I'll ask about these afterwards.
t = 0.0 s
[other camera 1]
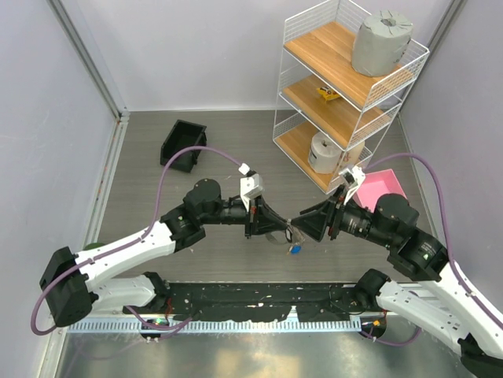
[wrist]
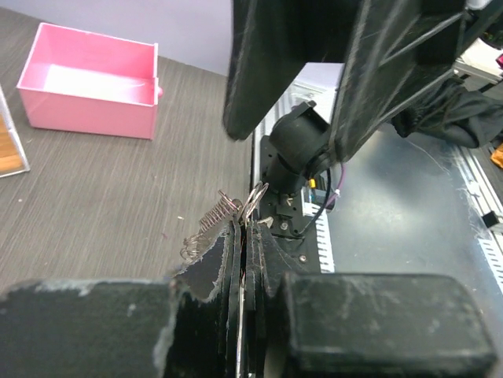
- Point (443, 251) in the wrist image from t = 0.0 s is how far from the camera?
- 551 mm.
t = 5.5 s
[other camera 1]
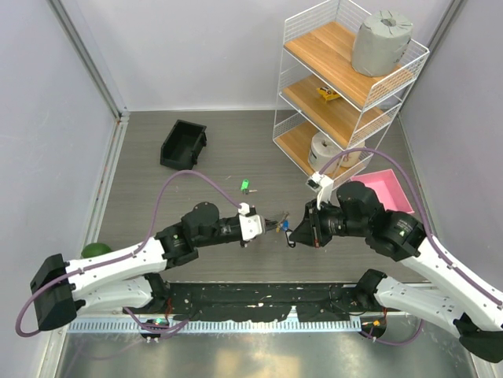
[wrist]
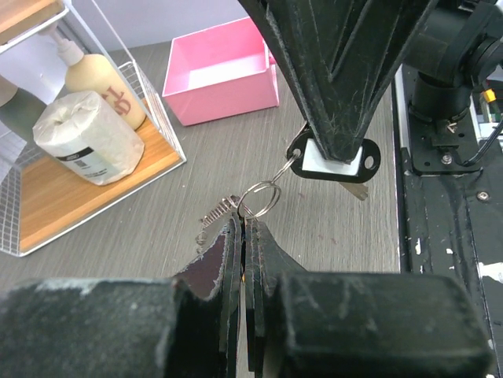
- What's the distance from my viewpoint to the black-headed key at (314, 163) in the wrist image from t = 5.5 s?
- 139 mm.
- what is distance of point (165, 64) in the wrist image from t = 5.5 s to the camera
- 640 mm.
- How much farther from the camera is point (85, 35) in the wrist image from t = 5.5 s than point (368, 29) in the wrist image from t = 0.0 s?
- 638 mm.
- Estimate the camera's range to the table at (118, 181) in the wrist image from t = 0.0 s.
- 427 mm.
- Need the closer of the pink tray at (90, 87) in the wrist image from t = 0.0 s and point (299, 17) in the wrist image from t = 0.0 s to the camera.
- Point (299, 17) in the wrist image from t = 0.0 s.
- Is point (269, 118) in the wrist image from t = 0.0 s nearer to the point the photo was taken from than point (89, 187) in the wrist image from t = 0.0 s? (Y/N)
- N.
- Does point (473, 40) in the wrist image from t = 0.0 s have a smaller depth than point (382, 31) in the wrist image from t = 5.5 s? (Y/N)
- N.
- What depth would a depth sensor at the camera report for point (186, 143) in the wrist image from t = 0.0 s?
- 506 mm.
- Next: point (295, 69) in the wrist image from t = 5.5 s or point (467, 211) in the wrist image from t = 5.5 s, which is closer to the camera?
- Point (295, 69) in the wrist image from t = 5.5 s.
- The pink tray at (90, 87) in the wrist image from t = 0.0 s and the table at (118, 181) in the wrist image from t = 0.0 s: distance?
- 191 mm.
